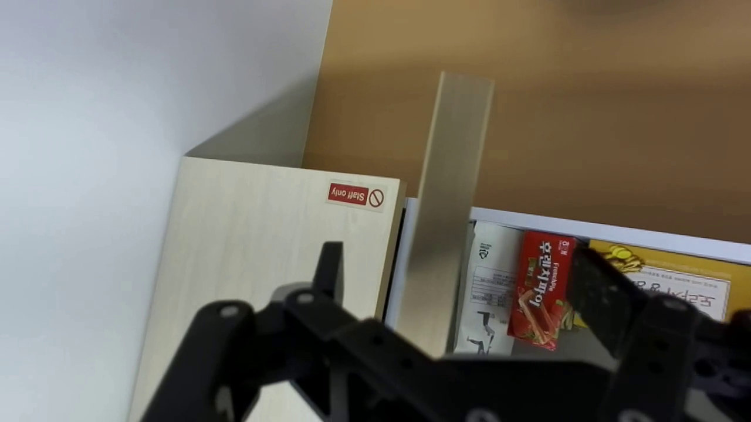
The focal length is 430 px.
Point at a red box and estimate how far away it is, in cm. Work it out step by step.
Position in the image: (538, 305)
Endpoints: (532, 343), (551, 234)
Size in the image = √((551 − 532)² + (343 − 234)²) = 111 px
Actual size ≈ 12.8 cm
Distance = focal length × actual size / size in the image = 430 × 12.8 / 111 = 49.6 cm
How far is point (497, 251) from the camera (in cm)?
53.8
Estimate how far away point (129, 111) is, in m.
0.76
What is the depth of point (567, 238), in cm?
48.3
